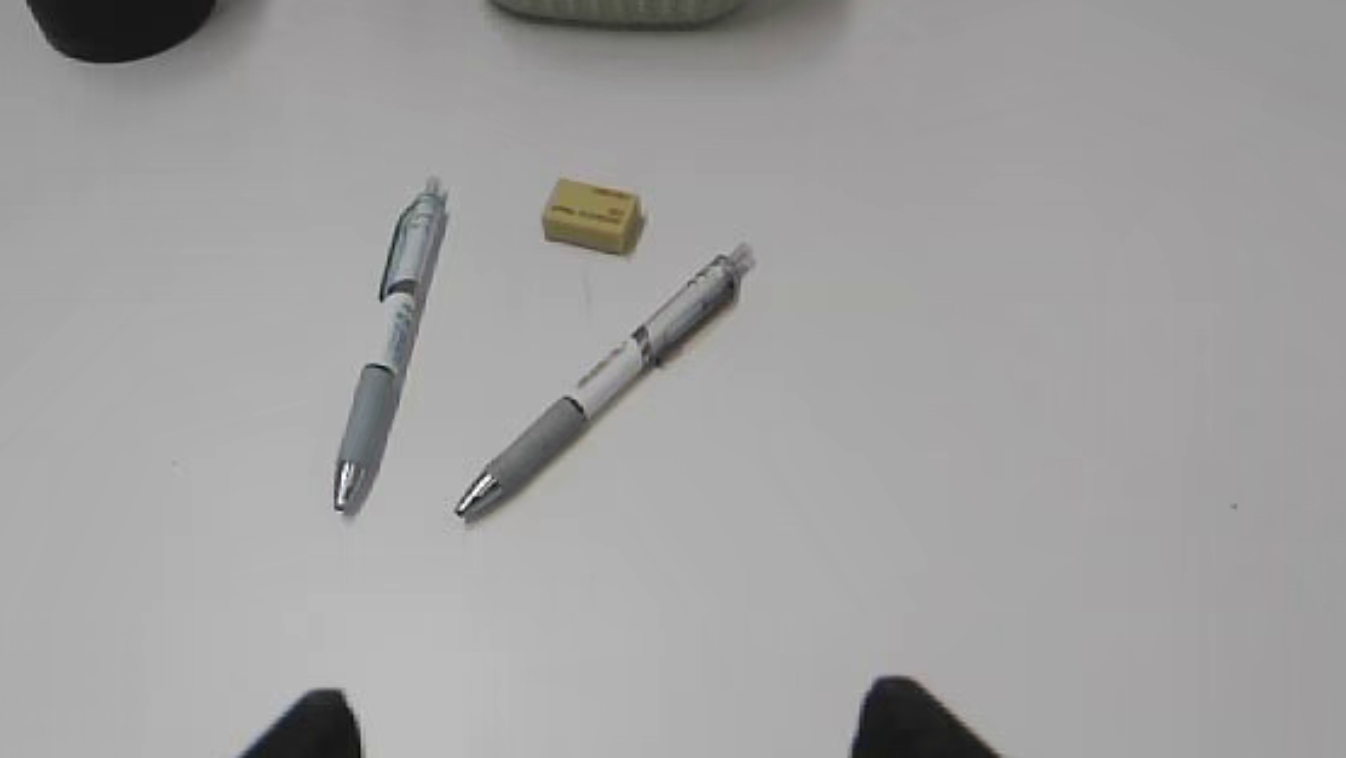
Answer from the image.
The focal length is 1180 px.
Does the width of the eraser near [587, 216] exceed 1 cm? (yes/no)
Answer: yes
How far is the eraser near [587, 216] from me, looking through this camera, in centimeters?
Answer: 43.4 cm from the camera.
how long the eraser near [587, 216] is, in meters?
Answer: around 0.035 m
